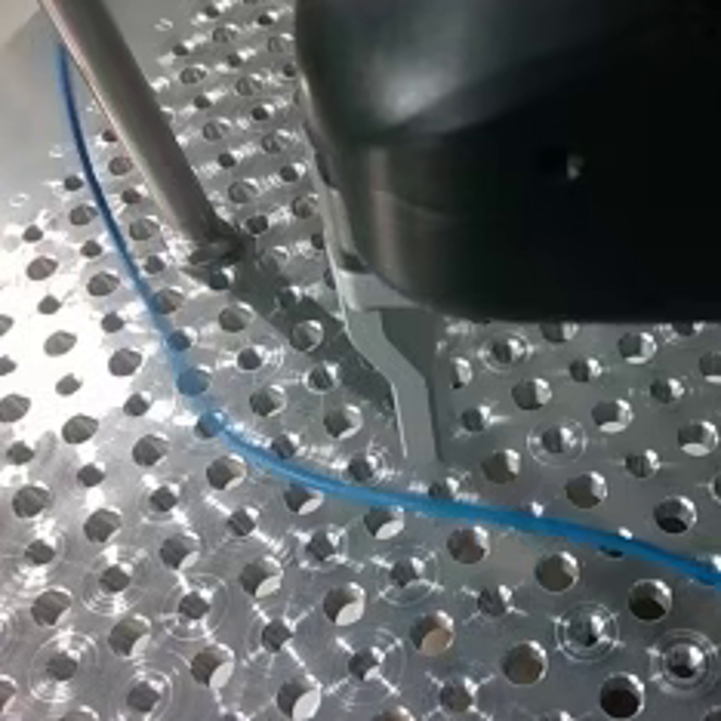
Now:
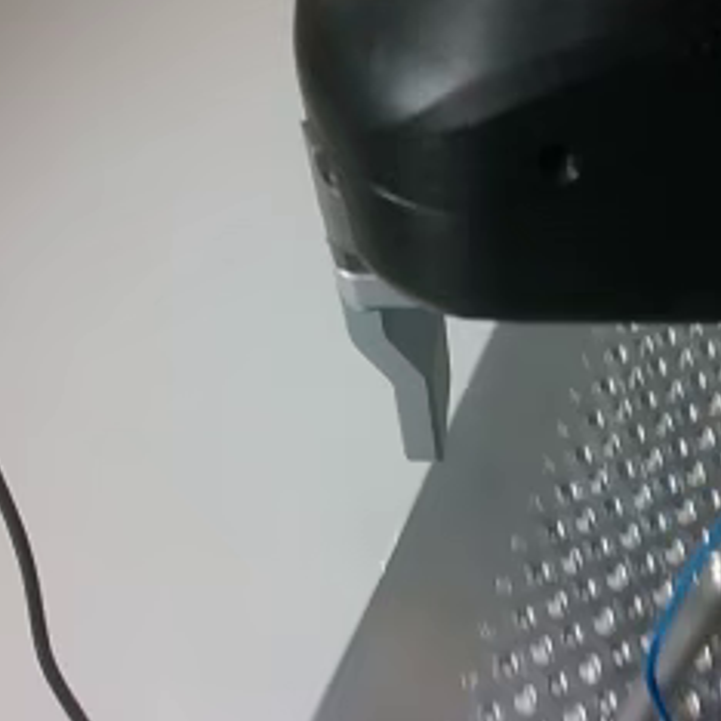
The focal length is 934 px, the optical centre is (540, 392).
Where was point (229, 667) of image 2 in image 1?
out of view
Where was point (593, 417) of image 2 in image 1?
out of view
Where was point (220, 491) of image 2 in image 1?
out of view
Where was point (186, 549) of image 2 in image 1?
out of view
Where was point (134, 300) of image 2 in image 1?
out of view
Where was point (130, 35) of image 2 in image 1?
out of view
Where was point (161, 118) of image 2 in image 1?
out of view
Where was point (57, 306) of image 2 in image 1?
out of view
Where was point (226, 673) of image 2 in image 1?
out of view
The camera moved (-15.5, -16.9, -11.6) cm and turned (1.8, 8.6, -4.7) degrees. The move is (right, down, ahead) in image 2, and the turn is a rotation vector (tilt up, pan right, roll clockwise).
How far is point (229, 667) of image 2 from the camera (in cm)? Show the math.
In image 1: out of view, so can't triangulate
Depth ≈ 35.6 cm
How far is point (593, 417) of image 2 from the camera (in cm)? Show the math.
In image 1: out of view, so can't triangulate
Depth ≈ 43.3 cm
